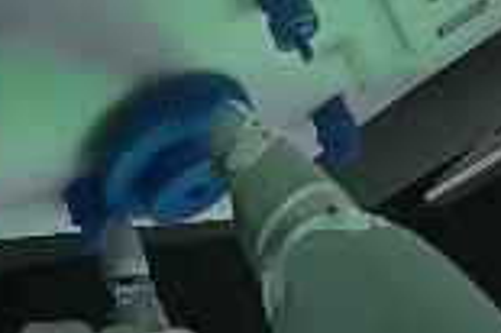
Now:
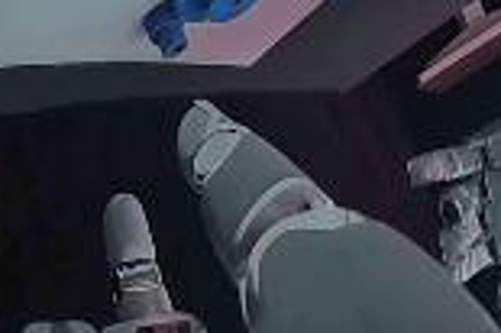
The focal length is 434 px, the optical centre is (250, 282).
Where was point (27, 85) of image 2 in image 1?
out of view
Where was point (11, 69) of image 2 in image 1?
out of view
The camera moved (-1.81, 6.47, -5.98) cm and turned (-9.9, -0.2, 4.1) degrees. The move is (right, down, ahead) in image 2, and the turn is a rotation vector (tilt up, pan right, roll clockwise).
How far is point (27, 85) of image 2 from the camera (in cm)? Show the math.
In image 1: out of view, so can't triangulate
Estimated depth ~ 21.3 cm
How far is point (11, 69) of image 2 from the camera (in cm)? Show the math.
In image 1: out of view, so can't triangulate
Estimated depth ~ 18.8 cm
